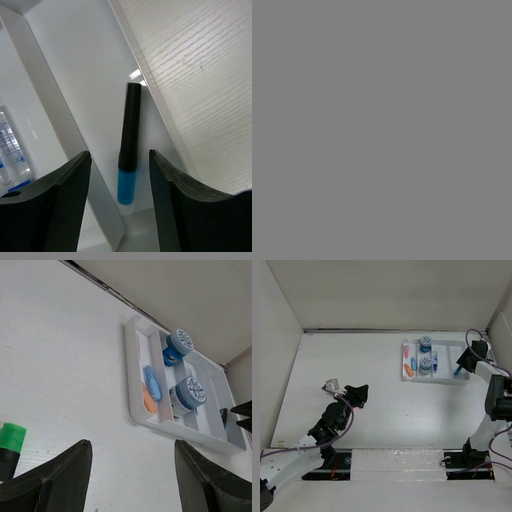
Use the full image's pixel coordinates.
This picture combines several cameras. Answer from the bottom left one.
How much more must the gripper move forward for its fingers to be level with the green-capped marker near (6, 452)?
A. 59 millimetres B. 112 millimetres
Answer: A
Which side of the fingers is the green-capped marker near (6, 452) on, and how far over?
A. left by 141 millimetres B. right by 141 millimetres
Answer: A
